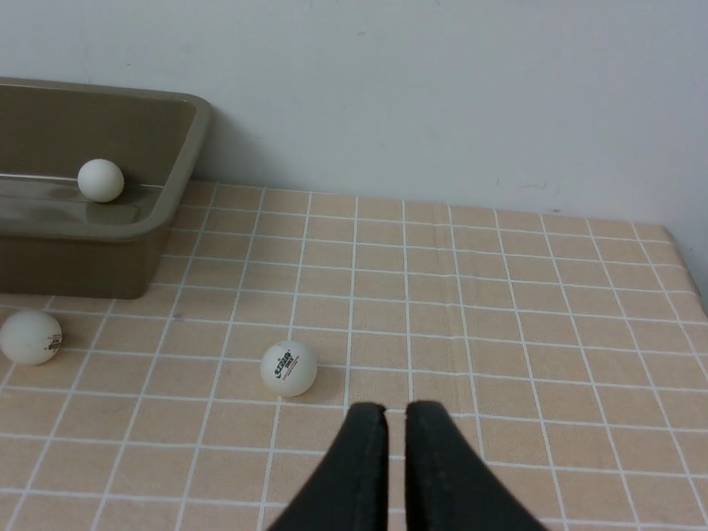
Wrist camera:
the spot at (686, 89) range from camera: 23.7 in.
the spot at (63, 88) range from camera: 24.8 in.
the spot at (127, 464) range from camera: 17.1 in.
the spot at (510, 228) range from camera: 26.4 in.
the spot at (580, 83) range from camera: 23.9 in.
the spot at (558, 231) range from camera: 26.4 in.
